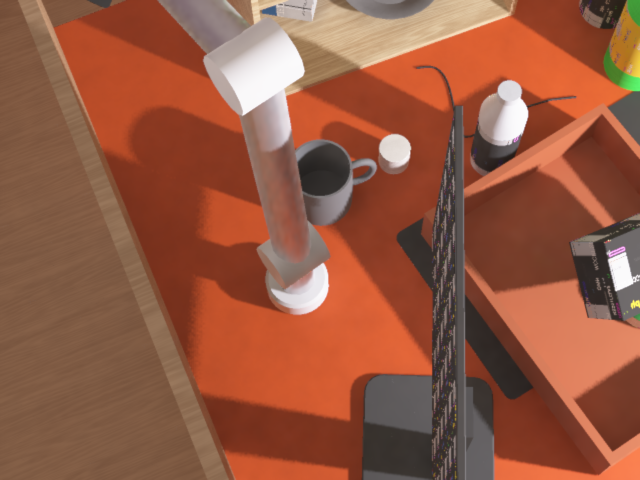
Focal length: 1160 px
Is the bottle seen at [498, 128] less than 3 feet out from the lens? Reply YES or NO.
NO.
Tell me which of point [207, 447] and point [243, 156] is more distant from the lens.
Point [243, 156].
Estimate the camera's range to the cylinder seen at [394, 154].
Depth: 5.3 feet.
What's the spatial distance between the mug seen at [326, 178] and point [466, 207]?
About 0.7 feet.
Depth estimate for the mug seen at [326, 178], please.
I'd estimate 5.4 feet.
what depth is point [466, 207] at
The camera is 5.2 feet from point [466, 207].
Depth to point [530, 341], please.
Close to 5.1 feet.
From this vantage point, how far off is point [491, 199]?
Maybe 5.3 feet.
